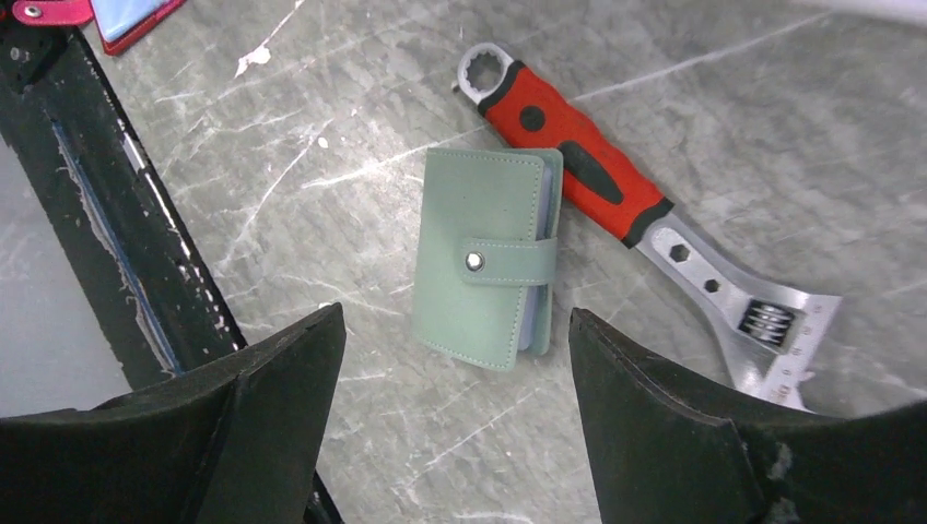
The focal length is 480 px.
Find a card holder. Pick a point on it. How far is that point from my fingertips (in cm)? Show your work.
Where the fingertips would meet: at (453, 319), depth ≈ 14.9 cm
Card holder: at (493, 190), depth ≈ 22.9 cm
Ahead = object depth − fingertip depth = 22.9 − 14.9 = 8.0 cm
Right of the fingertips ≈ 1.6 cm
Down from the fingertips ≈ -5.2 cm
Total distance = √(ahead² + right² + down²) = √(8.0² + 1.6² + (-5.2)²) = 9.7 cm
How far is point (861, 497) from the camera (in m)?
0.041
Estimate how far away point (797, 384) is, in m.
0.203
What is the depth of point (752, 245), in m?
0.220
